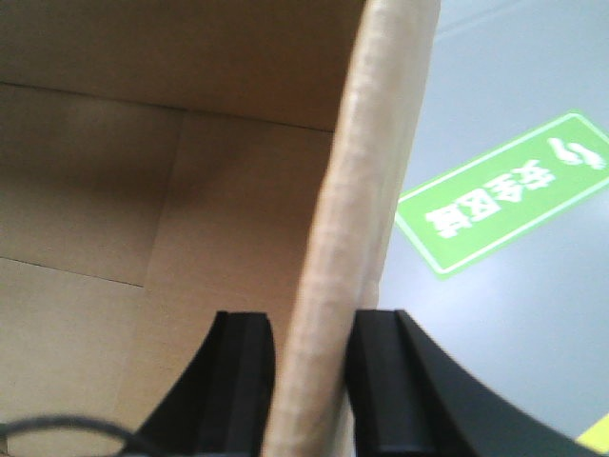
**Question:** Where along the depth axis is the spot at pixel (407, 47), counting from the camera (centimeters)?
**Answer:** around 10.6 cm

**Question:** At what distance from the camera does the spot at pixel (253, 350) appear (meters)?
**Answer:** around 0.097 m

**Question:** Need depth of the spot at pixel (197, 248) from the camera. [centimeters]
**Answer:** around 33.4 cm

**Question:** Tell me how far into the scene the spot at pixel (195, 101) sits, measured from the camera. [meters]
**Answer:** around 0.335 m

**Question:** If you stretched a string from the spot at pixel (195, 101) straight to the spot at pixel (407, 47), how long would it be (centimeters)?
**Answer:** around 25.3 cm

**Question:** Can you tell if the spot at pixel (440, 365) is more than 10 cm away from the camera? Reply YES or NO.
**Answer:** NO

